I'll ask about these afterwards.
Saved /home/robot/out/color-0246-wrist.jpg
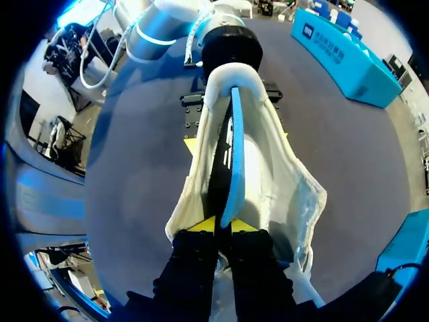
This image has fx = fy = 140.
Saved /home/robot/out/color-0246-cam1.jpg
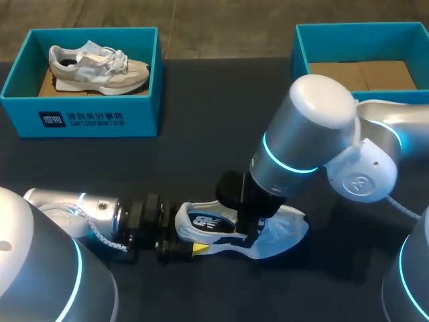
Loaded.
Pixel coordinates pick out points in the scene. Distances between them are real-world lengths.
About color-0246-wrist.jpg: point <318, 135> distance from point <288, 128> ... 6 centimeters
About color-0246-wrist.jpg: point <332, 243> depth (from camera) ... 15 centimeters
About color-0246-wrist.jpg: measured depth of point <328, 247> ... 15 centimeters
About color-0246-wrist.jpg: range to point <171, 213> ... 18 centimeters
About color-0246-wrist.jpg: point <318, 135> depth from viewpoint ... 20 centimeters
